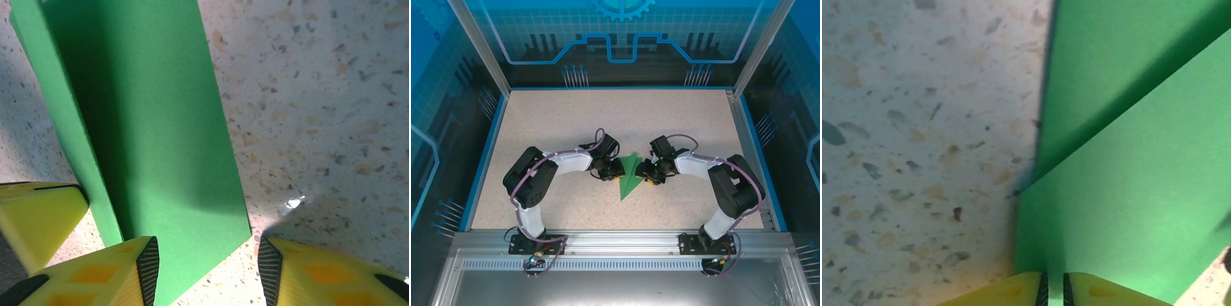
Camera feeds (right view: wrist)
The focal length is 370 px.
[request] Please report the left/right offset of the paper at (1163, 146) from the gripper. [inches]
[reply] Right 1.2 inches.
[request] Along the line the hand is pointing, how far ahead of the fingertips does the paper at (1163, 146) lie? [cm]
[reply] Around 2.9 centimeters.
